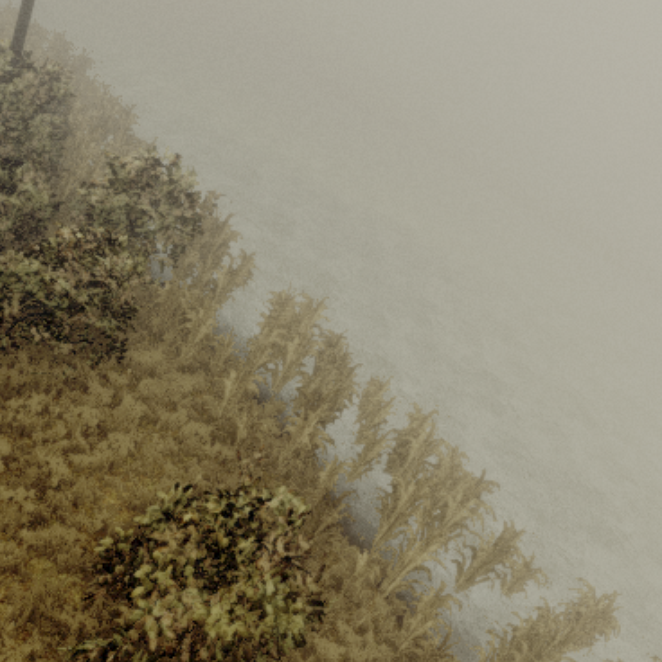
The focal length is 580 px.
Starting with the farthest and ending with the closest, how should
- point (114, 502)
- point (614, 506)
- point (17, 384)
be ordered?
point (614, 506)
point (17, 384)
point (114, 502)

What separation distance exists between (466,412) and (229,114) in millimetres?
29384

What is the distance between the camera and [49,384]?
1034cm

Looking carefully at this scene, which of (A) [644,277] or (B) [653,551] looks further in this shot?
(A) [644,277]

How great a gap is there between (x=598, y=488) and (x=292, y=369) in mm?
10867

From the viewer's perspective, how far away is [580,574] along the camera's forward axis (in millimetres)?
13769

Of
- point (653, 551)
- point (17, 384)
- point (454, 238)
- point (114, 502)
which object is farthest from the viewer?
point (454, 238)

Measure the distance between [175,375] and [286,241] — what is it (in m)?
12.2

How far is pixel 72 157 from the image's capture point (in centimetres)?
1747

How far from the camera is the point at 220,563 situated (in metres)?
6.87

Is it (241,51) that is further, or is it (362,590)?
(241,51)

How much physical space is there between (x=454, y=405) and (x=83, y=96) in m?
20.2

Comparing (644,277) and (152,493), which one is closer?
(152,493)

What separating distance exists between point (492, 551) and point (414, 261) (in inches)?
794

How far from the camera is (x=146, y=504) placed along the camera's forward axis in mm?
9226

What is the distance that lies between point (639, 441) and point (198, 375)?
18883 mm

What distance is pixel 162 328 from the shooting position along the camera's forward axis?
43.6 feet

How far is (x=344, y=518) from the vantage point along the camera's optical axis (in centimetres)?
1139

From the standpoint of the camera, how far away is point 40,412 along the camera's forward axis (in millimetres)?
9845

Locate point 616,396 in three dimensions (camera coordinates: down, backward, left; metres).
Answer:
(2.98, -26.38, -12.94)

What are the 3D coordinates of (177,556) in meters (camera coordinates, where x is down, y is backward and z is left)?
(2.42, -6.13, 1.65)
